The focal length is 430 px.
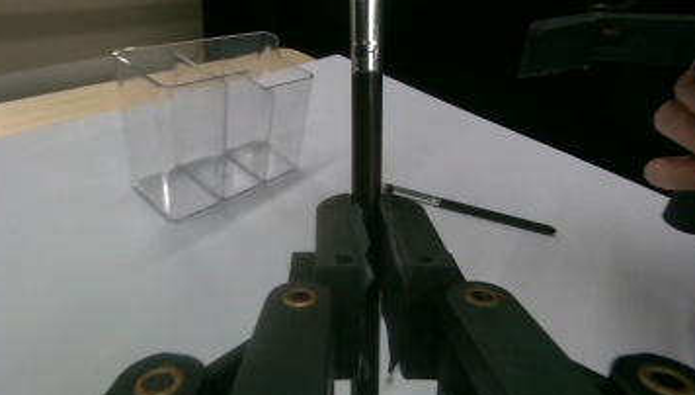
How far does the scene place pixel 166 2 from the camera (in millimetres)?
1473

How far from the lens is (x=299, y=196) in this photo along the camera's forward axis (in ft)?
1.117

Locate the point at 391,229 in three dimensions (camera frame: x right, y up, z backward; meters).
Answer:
(0.008, -0.006, -0.080)

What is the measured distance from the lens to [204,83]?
0.804ft

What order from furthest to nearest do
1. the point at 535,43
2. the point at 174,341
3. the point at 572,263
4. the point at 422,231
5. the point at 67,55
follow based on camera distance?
the point at 67,55 > the point at 572,263 > the point at 174,341 > the point at 535,43 > the point at 422,231

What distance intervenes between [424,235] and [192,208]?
0.811 feet

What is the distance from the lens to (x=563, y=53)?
202mm

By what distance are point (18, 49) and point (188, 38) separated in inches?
22.14

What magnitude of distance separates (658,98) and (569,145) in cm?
71.5

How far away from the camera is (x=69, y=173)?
0.304 m

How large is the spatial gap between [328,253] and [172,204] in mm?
238

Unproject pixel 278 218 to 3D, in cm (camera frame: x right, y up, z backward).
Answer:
(-5.2, -1.5, -31.4)

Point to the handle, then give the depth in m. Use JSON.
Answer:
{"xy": [364, 135], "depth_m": 0.090}

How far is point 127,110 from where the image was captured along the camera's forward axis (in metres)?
0.263

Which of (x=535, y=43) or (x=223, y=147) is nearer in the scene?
(x=535, y=43)

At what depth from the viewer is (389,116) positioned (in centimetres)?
49.2

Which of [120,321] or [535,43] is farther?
[120,321]

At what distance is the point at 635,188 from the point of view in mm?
471
